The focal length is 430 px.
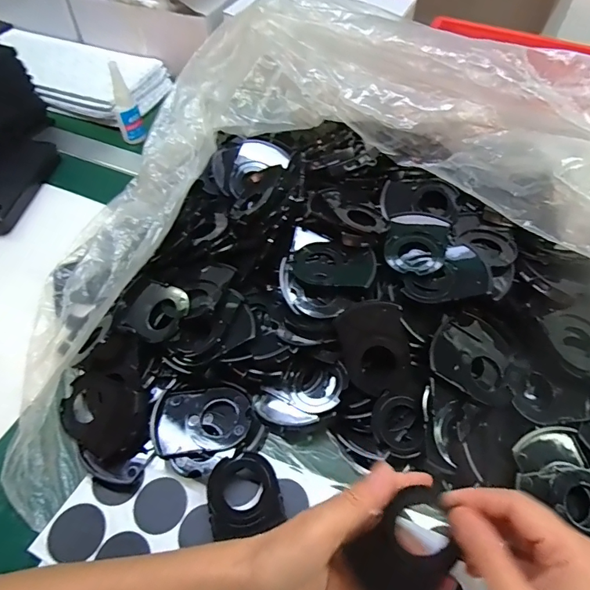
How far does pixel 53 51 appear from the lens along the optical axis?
651 mm

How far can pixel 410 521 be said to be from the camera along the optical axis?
33.4cm

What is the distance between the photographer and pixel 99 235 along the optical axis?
45.5cm

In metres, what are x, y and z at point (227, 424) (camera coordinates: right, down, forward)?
(-0.056, 0.108, 0.362)

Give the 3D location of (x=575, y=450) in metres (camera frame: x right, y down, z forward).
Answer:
(0.225, 0.124, 0.341)

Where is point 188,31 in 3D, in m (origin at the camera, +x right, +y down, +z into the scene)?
(-0.164, -0.406, 0.664)

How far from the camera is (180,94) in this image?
1.680ft

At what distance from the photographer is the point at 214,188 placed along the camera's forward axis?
0.52 metres

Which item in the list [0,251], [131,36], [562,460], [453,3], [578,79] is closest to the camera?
[562,460]

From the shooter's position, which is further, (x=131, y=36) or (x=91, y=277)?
(x=131, y=36)

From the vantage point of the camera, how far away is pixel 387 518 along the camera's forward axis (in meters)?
0.28

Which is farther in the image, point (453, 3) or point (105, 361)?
point (453, 3)

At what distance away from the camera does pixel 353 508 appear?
253 mm

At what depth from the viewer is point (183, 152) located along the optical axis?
49.2cm

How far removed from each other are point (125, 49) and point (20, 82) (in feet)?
0.68

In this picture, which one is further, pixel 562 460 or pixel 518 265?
pixel 518 265

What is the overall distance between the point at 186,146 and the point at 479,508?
0.44 metres

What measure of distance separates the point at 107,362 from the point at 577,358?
1.351 feet

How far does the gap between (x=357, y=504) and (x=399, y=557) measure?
0.179 ft

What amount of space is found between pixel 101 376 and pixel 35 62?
1.638 ft

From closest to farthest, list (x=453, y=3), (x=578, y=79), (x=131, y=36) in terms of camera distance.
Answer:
(x=578, y=79) < (x=131, y=36) < (x=453, y=3)

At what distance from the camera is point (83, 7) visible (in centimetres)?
67.8

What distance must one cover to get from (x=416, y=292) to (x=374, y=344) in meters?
0.06
